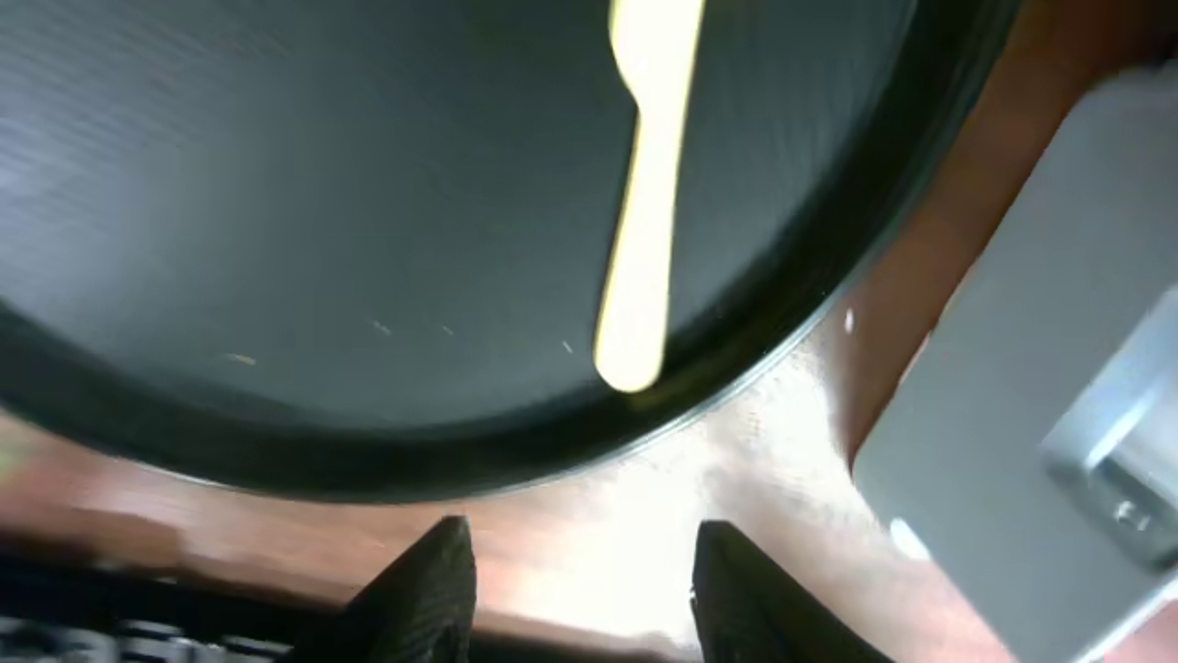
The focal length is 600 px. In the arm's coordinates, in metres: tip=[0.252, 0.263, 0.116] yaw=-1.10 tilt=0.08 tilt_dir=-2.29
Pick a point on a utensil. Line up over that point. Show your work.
Utensil: at (643, 203)
Going straight down, the gripper lands at: (574, 253)
Offset right in the image ≈ 0.022 m
Offset up in the image ≈ 0.018 m
Image right, in the arm's axes = (cos(yaw), sin(yaw)) = (cos(-1.10), sin(-1.10)) = (0.454, -0.891)
Image up, in the arm's axes = (-sin(yaw), cos(yaw)) = (0.891, 0.454)
Move = offset right * image right + offset up * image up = 0.022 * (0.454, -0.891) + 0.018 * (0.891, 0.454) = (0.026, -0.011) m
Goal = tip + move = (0.252, 0.263) + (0.026, -0.011) = (0.278, 0.252) m
Length of the move = sqrt(0.026^2 + (-0.011)^2) = 0.028 m
Lined up already (within 0.02 m)? 0.028 >= 0.02, so no
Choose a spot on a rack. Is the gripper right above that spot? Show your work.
Rack: at (1031, 424)
Going straight down, the gripper lands at: (574, 253)
Offset right in the image ≈ 0.128 m
Offset up in the image ≈ -0.028 m
Image right, in the arm's axes = (cos(yaw), sin(yaw)) = (cos(-1.10), sin(-1.10)) = (0.454, -0.891)
Image up, in the arm's axes = (-sin(yaw), cos(yaw)) = (0.891, 0.454)
Move = offset right * image right + offset up * image up = 0.128 * (0.454, -0.891) + (-0.028) * (0.891, 0.454) = (0.033, -0.127) m
Goal = tip + move = (0.252, 0.263) + (0.033, -0.127) = (0.285, 0.136) m
Length of the move = sqrt(0.033^2 + (-0.127)^2) = 0.131 m
Lined up (within 0.02 m)? 0.131 >= 0.02, so no
